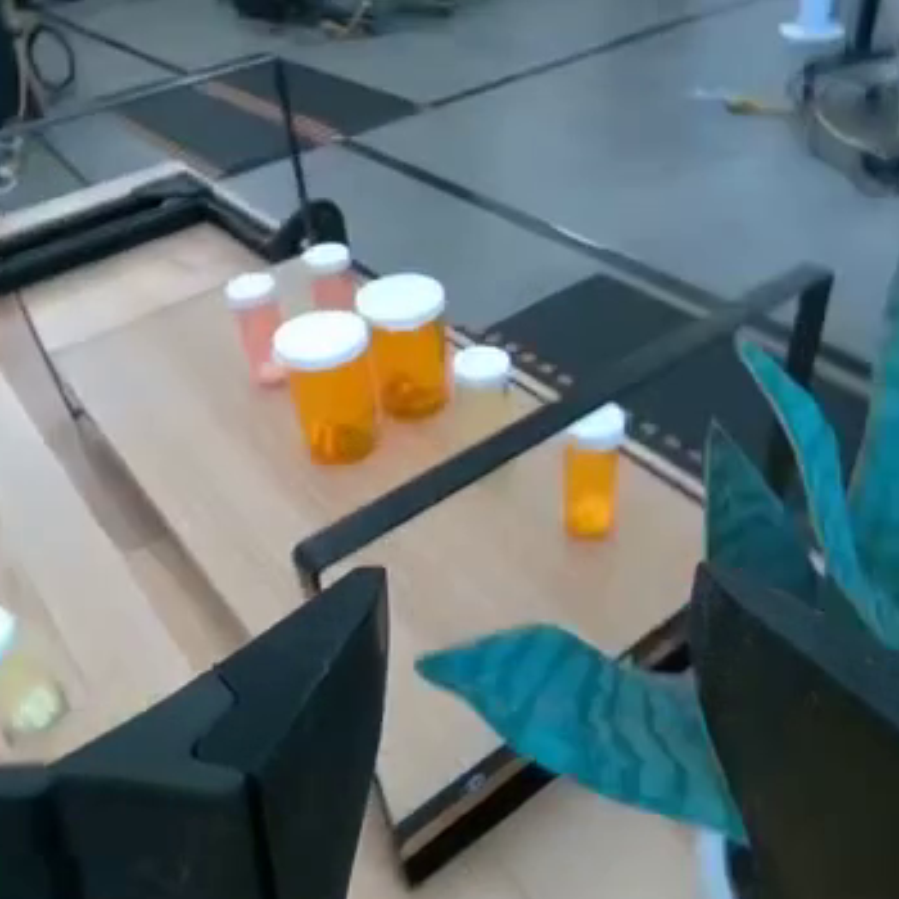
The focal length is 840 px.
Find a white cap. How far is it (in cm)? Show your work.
Position in the image: (399, 299)
Opposite edges: (358, 303), (443, 303)
Size in pixels = 443 - 358 = 85 px
Actual size ~ 4.3 cm
Distance from the camera = focal length * actual size / size in pixels = 840 * 4.3 / 85 = 42.5 cm
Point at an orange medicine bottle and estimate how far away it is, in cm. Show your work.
Position in the image: (319, 342)
Opposite edges: (318, 311), (332, 464)
Size in pixels = sqrt((332 - 318)**2 + (464 - 311)**2) = 154 px
Actual size ~ 7.7 cm
Distance from the camera = focal length * actual size / size in pixels = 840 * 7.7 / 154 = 42.0 cm
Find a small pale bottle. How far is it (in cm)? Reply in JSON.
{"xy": [24, 694], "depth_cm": 36.9}
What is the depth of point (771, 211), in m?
2.64
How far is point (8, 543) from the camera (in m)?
0.47
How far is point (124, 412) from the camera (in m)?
0.48
